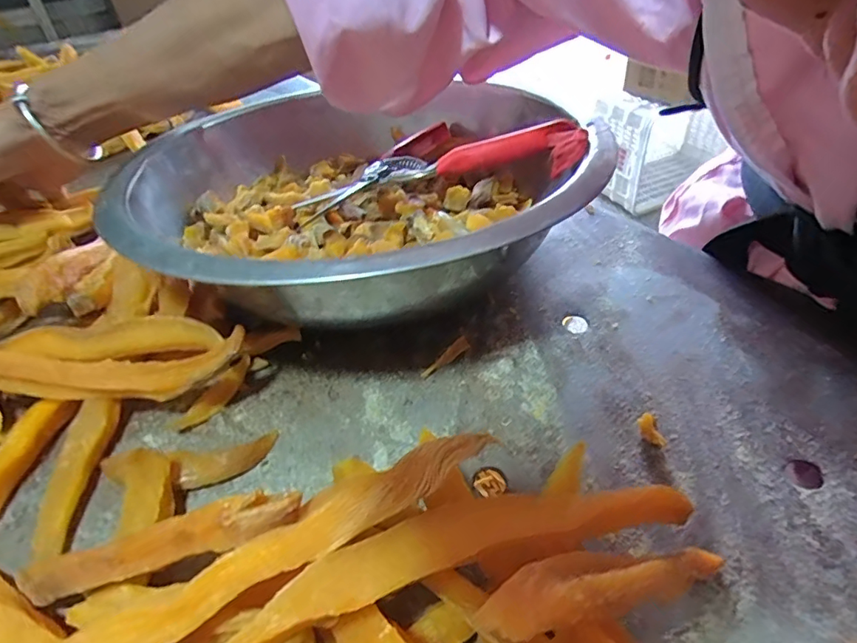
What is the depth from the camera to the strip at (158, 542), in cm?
17.3
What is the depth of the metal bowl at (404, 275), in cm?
32.5
